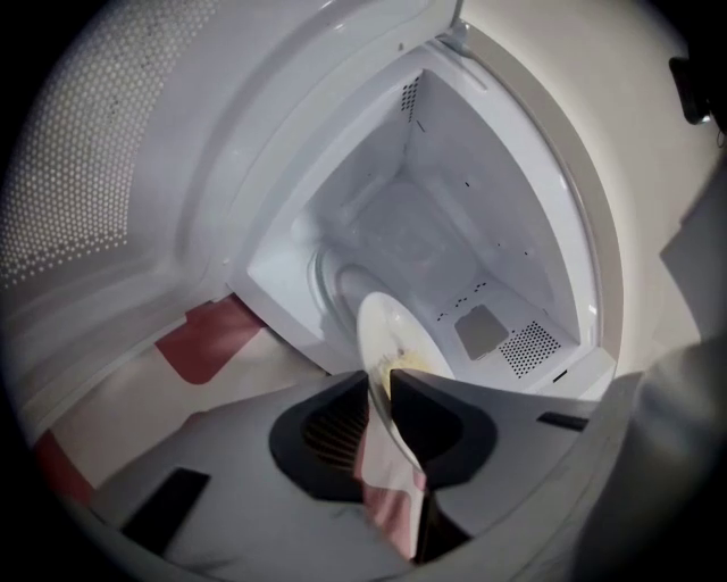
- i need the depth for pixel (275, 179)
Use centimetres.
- 7.5 cm
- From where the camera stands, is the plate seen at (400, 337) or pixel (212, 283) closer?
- Pixel (212, 283)
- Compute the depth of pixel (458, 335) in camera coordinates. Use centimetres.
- 27.6 cm
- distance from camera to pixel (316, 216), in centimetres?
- 20.8 cm
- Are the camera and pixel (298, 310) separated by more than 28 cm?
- No
